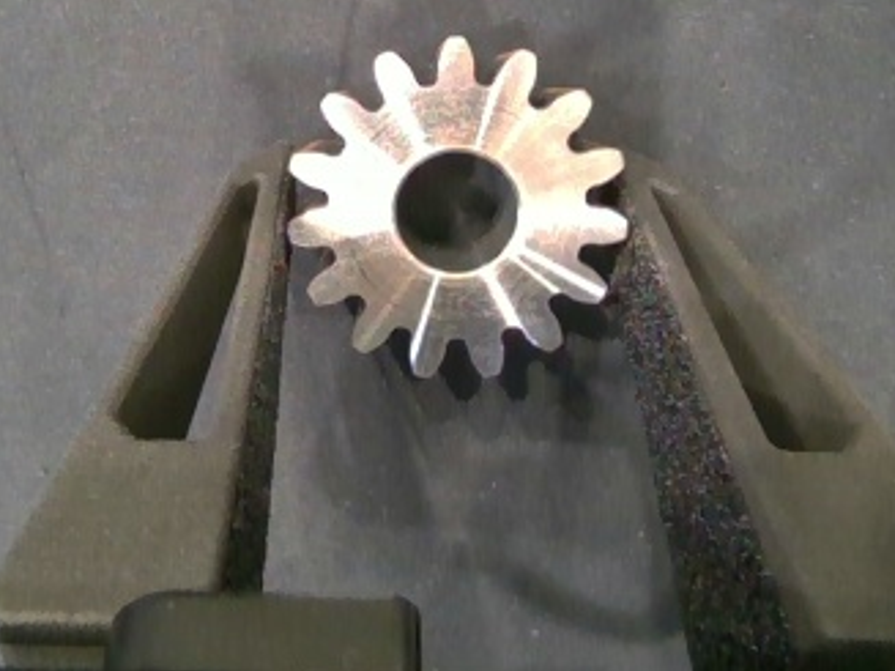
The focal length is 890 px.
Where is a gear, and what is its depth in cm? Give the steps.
Location: (455, 223)
Endpoints: (449, 39), (461, 338)
Size in the image = sqrt((461 - 449)**2 + (338 - 39)**2) = 299 px
True size ~ 3.9 cm
Distance = focal length * true size / size in the image = 890 * 3.9 / 299 = 11.6 cm
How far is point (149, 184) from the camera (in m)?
0.135
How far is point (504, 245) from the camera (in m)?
0.116
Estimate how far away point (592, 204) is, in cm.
12.0
